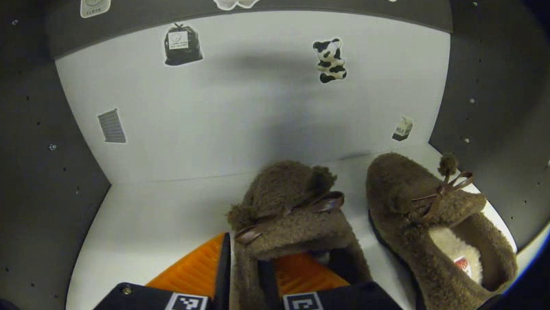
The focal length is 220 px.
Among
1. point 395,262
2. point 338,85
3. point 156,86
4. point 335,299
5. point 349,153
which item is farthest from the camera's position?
point 349,153

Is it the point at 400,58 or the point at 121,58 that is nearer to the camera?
the point at 121,58

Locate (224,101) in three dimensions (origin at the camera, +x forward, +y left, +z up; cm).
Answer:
(20.0, 4.8, 5.8)

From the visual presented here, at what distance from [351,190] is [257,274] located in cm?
15.3

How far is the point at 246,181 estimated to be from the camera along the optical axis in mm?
245

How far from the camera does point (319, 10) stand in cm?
15.7

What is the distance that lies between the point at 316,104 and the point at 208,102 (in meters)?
0.110

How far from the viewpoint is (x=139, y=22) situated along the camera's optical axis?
131 millimetres

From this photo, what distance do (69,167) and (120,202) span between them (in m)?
0.079

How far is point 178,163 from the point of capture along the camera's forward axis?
23.7cm

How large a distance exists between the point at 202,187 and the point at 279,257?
15.4cm

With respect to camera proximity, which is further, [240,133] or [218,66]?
[240,133]

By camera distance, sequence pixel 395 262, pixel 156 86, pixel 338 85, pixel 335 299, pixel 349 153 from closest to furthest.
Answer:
pixel 335 299 < pixel 395 262 < pixel 156 86 < pixel 338 85 < pixel 349 153

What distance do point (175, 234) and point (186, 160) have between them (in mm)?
100

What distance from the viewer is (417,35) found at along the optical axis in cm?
18.0

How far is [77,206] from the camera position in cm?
15.6

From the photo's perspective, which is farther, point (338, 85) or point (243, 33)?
point (338, 85)

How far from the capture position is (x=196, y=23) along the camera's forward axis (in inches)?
5.78

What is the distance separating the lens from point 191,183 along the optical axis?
0.797 feet

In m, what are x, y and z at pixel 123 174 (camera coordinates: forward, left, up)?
(0.231, 0.192, -0.032)

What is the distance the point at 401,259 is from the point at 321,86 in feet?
0.647

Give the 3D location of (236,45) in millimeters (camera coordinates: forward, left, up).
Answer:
(168, 31, 108)

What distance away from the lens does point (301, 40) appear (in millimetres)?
174
